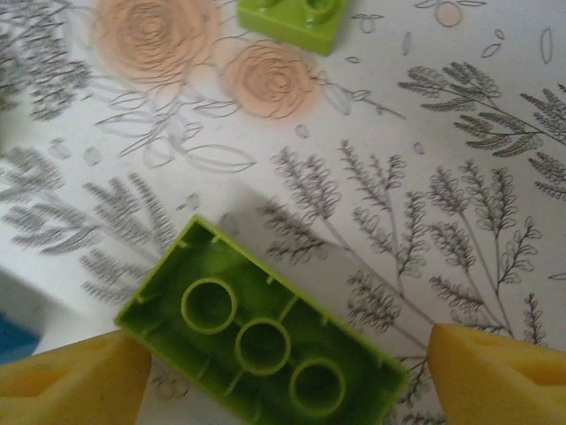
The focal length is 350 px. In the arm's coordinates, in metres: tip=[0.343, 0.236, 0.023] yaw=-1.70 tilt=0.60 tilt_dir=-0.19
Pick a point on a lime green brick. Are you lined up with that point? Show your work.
Lime green brick: at (261, 340)
Going straight down, the gripper lands at: (290, 343)
Error right in the picture ≈ -0.008 m
Error up in the picture ≈ 0.001 m
Picture right, in the arm's axes = (cos(yaw), sin(yaw)) = (cos(-1.70), sin(-1.70)) = (-0.129, -0.992)
Picture up, in the arm's axes = (-sin(yaw), cos(yaw)) = (0.992, -0.129)
Move = error right · picture right + error up · picture up = -0.008 · (-0.129, -0.992) + 0.001 · (0.992, -0.129) = (0.002, 0.008) m
Goal = tip + move = (0.343, 0.236) + (0.002, 0.008) = (0.345, 0.244) m
Distance to move = √(0.002² + 0.008²) = 0.008 m
Lined up (within 0.02 m)? 0.008 < 0.02, so yes
